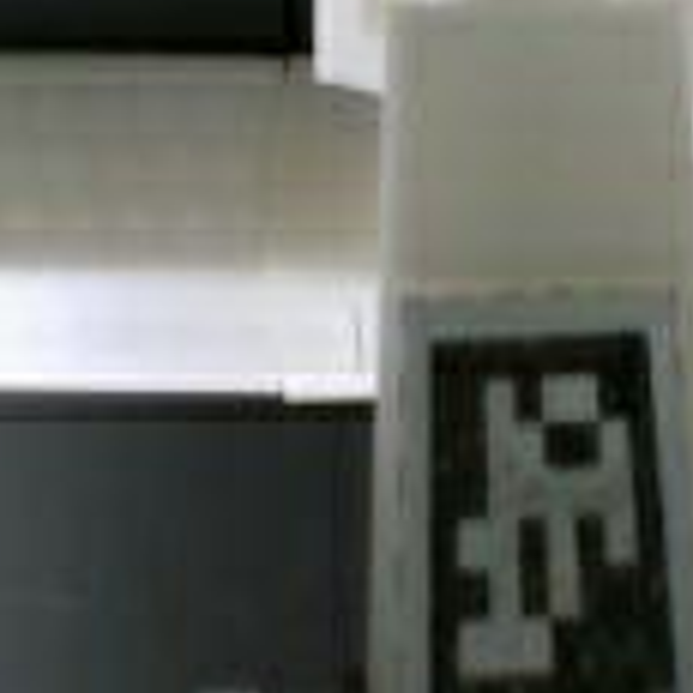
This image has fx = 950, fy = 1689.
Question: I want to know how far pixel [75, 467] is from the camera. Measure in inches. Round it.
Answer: 10

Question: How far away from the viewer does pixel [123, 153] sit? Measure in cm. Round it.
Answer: 18

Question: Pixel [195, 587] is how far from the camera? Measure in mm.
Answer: 282

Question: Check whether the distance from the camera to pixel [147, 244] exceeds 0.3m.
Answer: no

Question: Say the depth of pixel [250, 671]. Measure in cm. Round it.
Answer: 30

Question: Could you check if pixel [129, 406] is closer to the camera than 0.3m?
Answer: yes

